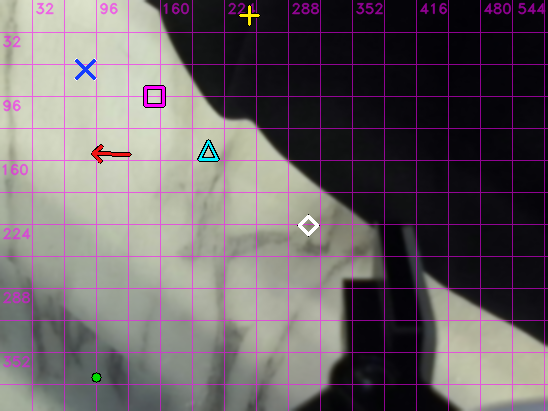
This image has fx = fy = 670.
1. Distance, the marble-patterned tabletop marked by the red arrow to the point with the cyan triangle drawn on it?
0.059 m
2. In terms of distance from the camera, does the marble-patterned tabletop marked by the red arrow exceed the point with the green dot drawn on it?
no
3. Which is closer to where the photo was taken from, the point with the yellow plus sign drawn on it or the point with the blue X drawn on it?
the point with the yellow plus sign drawn on it
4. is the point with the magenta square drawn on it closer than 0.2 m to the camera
no
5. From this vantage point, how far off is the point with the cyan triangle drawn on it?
0.244 m
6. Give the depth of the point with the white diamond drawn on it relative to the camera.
0.234 m
